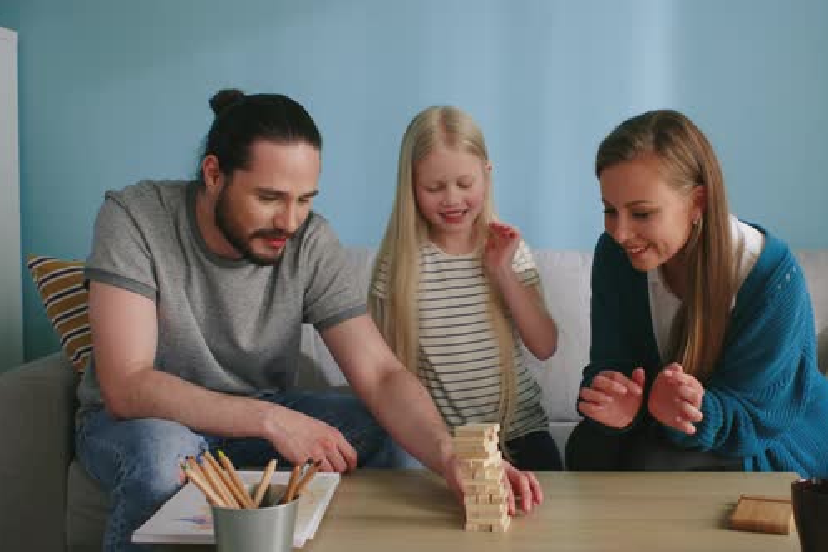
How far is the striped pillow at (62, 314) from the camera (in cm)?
216.4
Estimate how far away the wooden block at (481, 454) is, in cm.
125.7
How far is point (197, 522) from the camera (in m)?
1.24
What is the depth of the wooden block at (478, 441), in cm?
124.6
